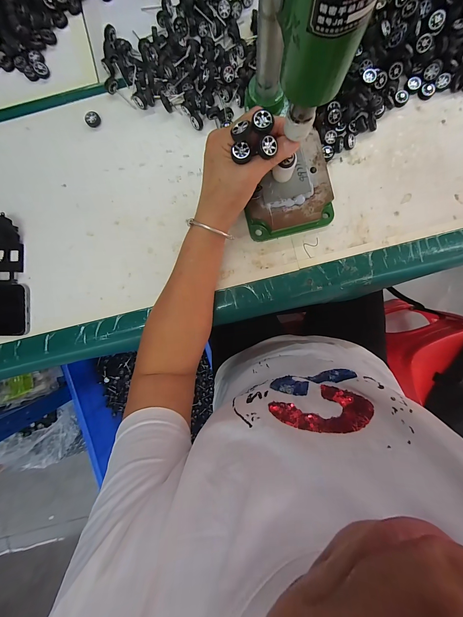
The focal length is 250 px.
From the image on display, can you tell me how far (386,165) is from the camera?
0.335 m

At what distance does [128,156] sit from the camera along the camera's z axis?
0.360m

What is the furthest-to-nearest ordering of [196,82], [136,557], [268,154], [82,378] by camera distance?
[82,378] > [196,82] > [268,154] > [136,557]

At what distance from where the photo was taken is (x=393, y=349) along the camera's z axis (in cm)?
82.5

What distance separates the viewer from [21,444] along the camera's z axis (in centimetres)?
97.9

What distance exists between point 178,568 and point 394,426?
185 millimetres

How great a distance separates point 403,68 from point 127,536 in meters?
0.572

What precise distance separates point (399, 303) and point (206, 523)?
106.9 cm

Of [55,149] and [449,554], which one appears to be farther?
[55,149]

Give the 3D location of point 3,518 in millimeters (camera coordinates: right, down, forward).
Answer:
(-1104, 1011, 1319)

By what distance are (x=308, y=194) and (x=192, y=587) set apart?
0.367m

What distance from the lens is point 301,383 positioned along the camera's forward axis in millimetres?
289

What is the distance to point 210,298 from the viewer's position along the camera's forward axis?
12.91 inches

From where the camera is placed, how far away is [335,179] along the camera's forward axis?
34.2cm

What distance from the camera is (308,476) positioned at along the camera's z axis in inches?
7.55

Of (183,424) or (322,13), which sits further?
(183,424)

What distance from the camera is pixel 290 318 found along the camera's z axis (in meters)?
0.635

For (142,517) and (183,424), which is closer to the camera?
(142,517)

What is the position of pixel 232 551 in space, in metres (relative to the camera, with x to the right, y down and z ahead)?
(0.001, 0.149, 0.166)

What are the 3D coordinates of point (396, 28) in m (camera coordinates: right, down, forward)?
(0.207, -0.353, 0.292)

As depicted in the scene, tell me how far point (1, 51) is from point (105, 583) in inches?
24.47

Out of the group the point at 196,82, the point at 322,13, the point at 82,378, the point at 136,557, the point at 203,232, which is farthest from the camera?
the point at 82,378

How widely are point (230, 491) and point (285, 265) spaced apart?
0.266 m
